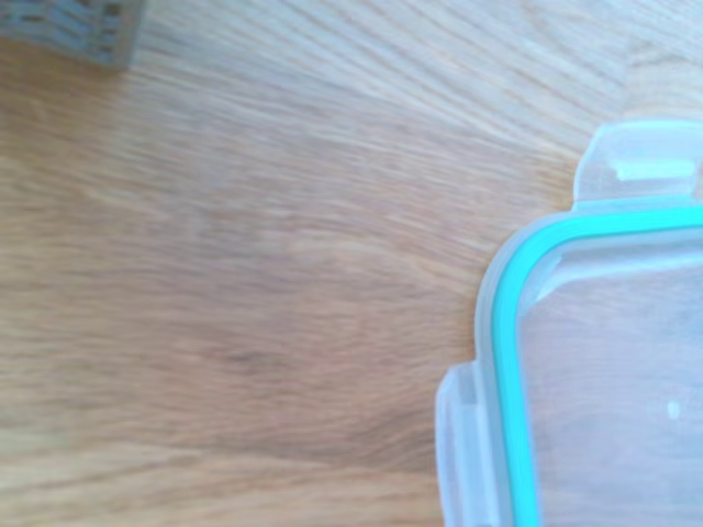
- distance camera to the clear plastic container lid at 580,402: 20.5 cm
